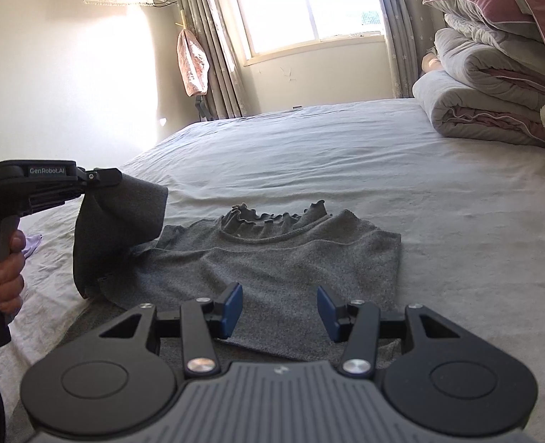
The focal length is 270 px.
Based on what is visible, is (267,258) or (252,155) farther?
(252,155)

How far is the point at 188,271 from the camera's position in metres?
0.296

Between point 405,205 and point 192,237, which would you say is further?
point 192,237

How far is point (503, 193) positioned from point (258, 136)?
0.785 meters

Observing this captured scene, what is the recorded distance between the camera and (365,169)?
438 millimetres

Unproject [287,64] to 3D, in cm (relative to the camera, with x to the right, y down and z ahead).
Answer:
(13.1, -146.3, 216.0)

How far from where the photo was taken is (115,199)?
23.2cm

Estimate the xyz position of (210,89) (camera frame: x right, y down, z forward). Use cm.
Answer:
(-61.0, -129.1, 233.3)

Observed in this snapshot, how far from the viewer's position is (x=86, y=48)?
1.298 meters

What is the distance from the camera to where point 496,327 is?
13.5cm

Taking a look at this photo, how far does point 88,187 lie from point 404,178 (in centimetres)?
41.4

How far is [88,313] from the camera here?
0.859 feet

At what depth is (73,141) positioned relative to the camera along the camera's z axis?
54.74 inches

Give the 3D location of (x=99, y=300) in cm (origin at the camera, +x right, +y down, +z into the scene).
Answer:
(-22.5, 10.0, 28.0)

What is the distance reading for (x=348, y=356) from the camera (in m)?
0.059

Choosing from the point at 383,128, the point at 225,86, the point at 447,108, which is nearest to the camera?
the point at 447,108

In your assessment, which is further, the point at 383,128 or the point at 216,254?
the point at 383,128

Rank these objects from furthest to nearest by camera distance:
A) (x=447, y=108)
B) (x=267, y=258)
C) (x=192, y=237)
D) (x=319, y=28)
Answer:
1. (x=319, y=28)
2. (x=447, y=108)
3. (x=192, y=237)
4. (x=267, y=258)

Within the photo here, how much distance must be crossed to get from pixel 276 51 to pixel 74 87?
177.4cm

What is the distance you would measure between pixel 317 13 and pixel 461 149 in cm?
229.1

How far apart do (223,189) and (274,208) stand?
6.00 inches

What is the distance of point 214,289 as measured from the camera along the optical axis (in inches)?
10.19

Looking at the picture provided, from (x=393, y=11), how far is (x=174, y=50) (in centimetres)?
203.9
